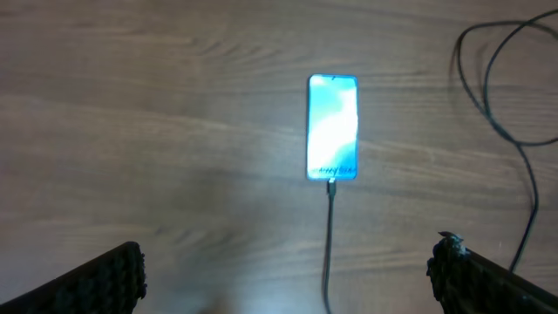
- Tell me how wide the phone at (332, 151) is.
- 0.076 meters
- The phone at (332, 151) — how long is it?
- 0.159 meters
- How far off is the phone at (332, 151) from whoever took this picture?
- 0.426 meters
